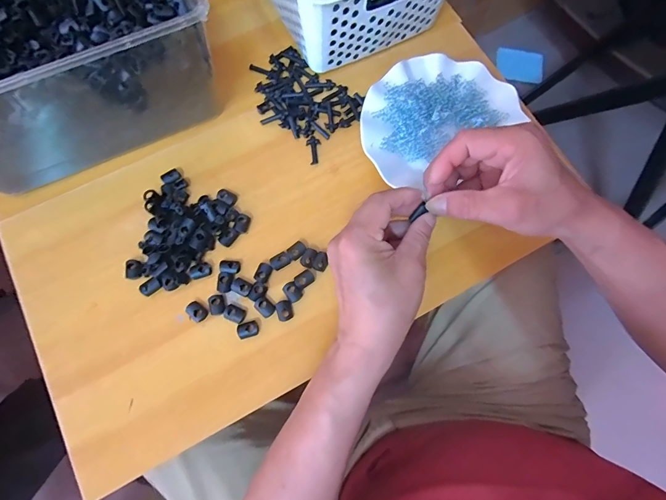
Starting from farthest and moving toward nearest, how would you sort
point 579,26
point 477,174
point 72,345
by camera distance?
1. point 579,26
2. point 72,345
3. point 477,174

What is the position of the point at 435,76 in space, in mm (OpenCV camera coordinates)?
(121, -204, 419)

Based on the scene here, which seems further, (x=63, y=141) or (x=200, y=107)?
(x=200, y=107)

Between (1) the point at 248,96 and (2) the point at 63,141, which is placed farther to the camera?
(1) the point at 248,96

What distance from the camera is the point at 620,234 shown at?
0.268 m

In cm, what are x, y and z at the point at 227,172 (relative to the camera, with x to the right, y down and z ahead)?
(-11.9, -8.8, 40.4)

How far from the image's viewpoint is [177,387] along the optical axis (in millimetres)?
350

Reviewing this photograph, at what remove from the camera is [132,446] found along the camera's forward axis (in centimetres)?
33.4

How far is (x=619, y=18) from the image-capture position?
1000mm

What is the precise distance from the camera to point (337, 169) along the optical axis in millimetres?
398

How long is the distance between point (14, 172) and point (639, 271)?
1.887 ft

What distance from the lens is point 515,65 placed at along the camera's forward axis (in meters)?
1.084

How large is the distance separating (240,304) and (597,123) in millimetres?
1137

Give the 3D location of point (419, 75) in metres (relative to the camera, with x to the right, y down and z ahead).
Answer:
(0.101, -0.205, 0.417)

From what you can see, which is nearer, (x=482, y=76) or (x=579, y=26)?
(x=482, y=76)

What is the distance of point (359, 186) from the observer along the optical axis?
38.7 cm

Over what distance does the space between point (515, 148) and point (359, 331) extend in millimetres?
173

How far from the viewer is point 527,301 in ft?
1.365

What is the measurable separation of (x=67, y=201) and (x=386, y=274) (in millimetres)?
359

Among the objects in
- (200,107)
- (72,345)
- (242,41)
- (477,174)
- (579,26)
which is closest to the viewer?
(477,174)

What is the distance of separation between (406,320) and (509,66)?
1.137m

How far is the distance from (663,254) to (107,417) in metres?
0.494

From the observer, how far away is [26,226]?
37.3 cm
